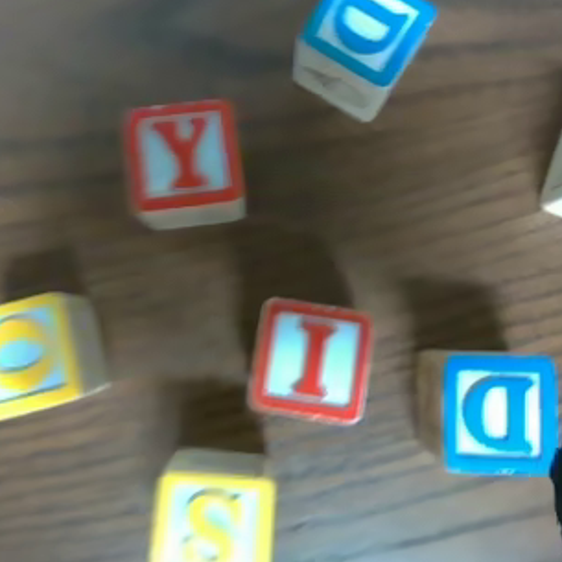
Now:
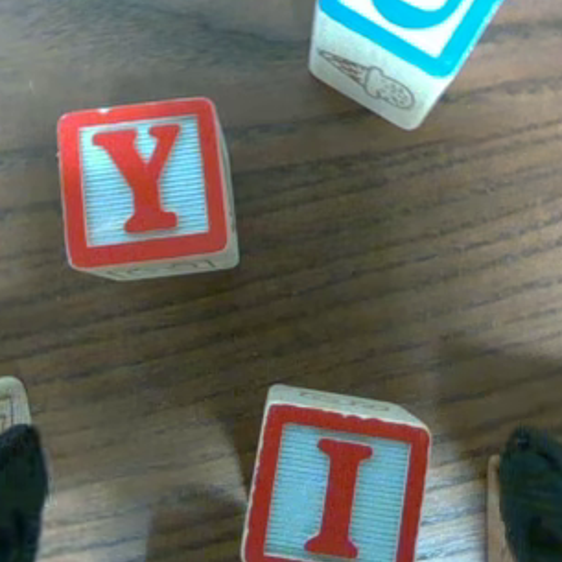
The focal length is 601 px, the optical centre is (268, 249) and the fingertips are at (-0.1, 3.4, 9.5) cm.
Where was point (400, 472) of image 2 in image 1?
[353, 343]
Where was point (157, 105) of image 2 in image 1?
[193, 104]
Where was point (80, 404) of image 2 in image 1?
[132, 318]
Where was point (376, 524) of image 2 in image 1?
[338, 375]
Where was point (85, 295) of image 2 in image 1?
[134, 240]
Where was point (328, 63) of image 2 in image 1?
[307, 75]
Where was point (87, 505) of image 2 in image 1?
[138, 388]
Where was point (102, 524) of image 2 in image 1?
[148, 401]
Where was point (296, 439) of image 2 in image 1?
[285, 321]
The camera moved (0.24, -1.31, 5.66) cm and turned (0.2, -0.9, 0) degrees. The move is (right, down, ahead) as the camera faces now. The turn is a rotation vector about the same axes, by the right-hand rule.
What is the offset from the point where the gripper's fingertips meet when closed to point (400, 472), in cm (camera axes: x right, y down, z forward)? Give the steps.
Same point in image 1: (353, 343)
Lens distortion: small
With the camera's turn undone = (353, 343) rotated by (-0.2, 0.9, 0) degrees = (363, 345)
Shift in y = 345 - 472 = -127 px
Pixels from centre = 345 - 249 = 96 px
Depth = (focal length * move down - pixels from centre * move ahead) / shift = (601 * (-1.31) - 96 * 5.66) / (-127) = (-787.31 - 543.36) / (-127) = -1330.67 / (-127) = 10.5 cm
Right of the camera = (x - centre x) * depth / focal length = (400 - 268) * 10.5 / 601 = 2.3 cm
Down from the camera = (y - centre y) * depth / focal length = (472 - 249) * 10.5 / 601 = 3.9 cm
From the fingertips = (right, down, depth) - fingertips = (2.3, 3.9, 10.5) - (-0.1, 3.4, 9.5) = (2.4, 0.5, 1.0) cm
If I closed now, would that point be between the fingertips? maybe
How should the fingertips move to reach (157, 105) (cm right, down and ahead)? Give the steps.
Same point in image 1: (193, 104)
Lens distortion: small
With the camera's turn undone = (193, 104) rotated by (-0.2, 0.9, 0) degrees = (203, 106)
Shift in x = 203 - 157 = 46 px
Pixels from centre = 203 - 268 = -65 px
Depth = (focal length * move right - pixels from centre * move ahead) / shift = (601 * 0.24 - (-65) * 5.66) / 46 = (144.24 - (-367.9)) / 46 = 512.14 / 46 = 11.1 cm
Right of the camera = (x - centre x) * depth / focal length = (157 - 268) * 11.1 / 601 = -2.1 cm
Down from the camera = (y - centre y) * depth / focal length = (105 - 249) * 11.1 / 601 = -2.7 cm
From the fingertips = (right, down, depth) - fingertips = (-2.1, -2.7, 11.1) - (-0.1, 3.4, 9.5) = (-2.0, -6.1, 1.6) cm
If I closed now, would that point be between the fingertips? no
